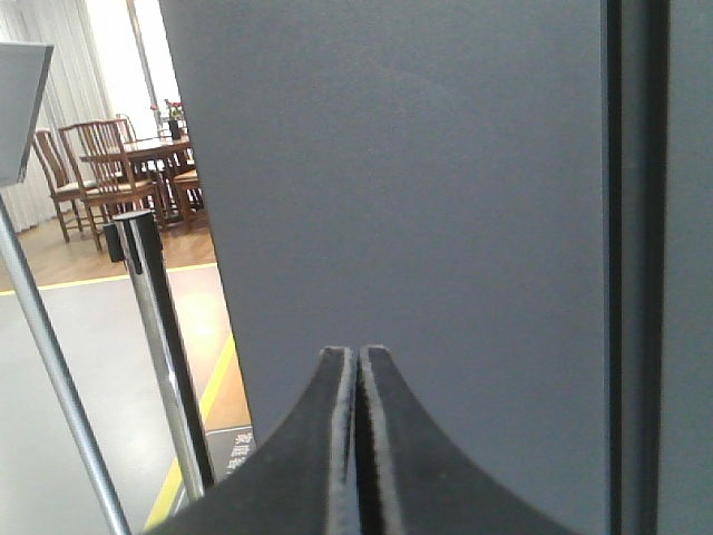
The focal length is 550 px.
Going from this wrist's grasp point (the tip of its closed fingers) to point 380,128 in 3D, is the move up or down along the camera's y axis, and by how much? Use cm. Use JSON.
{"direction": "up", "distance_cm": 13.6}

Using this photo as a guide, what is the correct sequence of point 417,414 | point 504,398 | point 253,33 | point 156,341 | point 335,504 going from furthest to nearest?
point 156,341 → point 504,398 → point 253,33 → point 417,414 → point 335,504

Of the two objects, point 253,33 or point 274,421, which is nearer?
point 253,33

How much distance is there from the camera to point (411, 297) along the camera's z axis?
526mm

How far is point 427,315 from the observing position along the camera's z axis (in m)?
0.53

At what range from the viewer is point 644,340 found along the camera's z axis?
1.798 ft

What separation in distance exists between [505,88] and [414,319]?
22.6 centimetres

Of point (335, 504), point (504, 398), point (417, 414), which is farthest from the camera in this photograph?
point (504, 398)

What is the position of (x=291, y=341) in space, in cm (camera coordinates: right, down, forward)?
(-6.8, 9.0, 53.4)

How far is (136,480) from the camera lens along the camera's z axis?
1692 mm

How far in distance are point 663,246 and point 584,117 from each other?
14.6 cm

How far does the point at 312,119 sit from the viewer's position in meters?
0.48

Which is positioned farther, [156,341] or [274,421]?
[156,341]

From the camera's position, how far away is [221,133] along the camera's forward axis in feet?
1.57

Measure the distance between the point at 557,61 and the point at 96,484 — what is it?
0.75 meters

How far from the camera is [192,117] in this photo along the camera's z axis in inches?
18.66

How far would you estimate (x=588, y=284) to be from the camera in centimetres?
53.0

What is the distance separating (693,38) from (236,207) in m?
0.42

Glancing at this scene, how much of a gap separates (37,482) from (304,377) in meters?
1.69

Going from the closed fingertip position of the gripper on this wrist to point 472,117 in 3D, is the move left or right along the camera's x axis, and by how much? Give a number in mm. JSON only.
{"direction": "right", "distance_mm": 98}

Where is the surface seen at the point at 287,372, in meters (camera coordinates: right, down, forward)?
(-0.072, 0.122, 0.543)

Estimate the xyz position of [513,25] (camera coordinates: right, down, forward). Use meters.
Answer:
(0.127, -0.188, 0.463)

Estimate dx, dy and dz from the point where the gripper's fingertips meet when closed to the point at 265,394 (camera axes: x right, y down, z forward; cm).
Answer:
(-9.5, 11.5, 42.9)

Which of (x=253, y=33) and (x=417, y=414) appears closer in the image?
(x=417, y=414)

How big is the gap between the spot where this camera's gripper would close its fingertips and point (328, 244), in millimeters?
391

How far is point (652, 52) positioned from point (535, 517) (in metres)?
0.51

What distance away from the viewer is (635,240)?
0.52m
